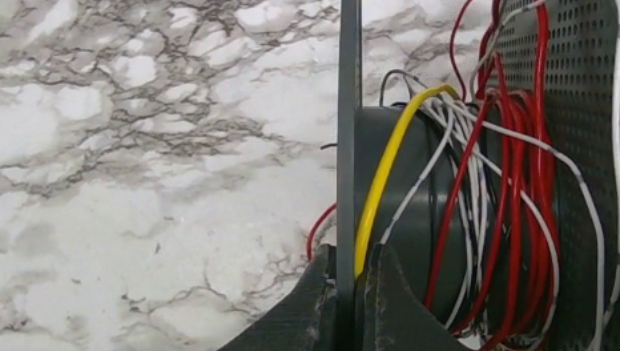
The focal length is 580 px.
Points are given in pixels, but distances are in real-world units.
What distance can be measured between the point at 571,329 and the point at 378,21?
27.0 centimetres

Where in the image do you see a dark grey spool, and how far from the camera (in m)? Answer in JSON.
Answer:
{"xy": [583, 124], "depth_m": 0.136}

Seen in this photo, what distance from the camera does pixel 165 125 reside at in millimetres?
385

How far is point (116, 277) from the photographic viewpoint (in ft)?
1.229

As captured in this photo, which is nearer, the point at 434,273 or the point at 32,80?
the point at 434,273

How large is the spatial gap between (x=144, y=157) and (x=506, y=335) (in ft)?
0.932

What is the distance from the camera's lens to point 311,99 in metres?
0.369

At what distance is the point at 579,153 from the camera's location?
13.7 cm

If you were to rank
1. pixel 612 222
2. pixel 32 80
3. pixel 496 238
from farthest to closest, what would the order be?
pixel 32 80
pixel 496 238
pixel 612 222

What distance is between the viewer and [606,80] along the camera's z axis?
12.8 centimetres

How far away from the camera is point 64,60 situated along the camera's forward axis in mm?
407

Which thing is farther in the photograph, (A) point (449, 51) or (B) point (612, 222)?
(A) point (449, 51)

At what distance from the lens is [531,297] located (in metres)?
0.147

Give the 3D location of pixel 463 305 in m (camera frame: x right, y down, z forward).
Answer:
(0.045, 0.038, 0.164)

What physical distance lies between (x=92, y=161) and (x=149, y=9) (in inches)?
4.21

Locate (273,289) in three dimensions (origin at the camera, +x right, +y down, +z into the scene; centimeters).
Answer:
(-2.1, 6.9, 35.4)

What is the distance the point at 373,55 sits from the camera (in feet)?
1.201

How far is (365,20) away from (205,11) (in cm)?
10.6
